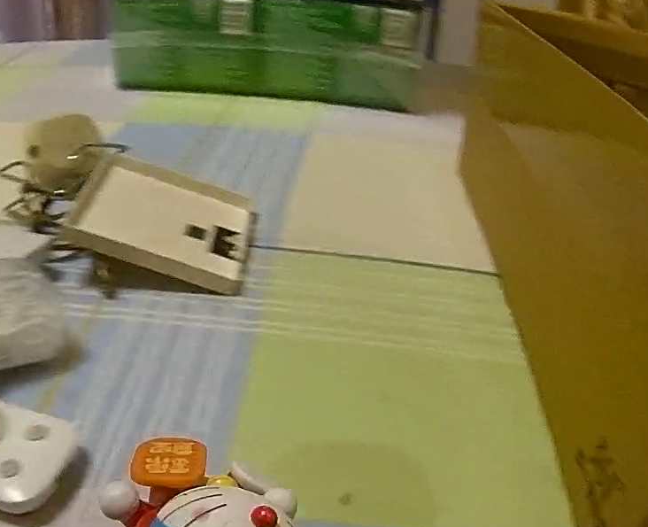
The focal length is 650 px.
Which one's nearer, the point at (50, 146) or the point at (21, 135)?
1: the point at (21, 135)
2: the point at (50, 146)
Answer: 2: the point at (50, 146)
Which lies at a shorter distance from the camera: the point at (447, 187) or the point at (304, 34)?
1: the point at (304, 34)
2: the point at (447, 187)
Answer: 2: the point at (447, 187)
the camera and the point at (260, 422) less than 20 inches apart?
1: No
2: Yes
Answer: 2: Yes
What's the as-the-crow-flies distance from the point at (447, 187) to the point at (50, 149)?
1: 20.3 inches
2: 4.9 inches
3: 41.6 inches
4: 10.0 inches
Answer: 4: 10.0 inches
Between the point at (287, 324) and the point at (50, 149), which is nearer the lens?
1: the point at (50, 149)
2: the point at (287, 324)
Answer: 2: the point at (287, 324)
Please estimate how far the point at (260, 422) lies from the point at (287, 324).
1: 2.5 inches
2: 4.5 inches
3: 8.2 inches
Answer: 1: 2.5 inches
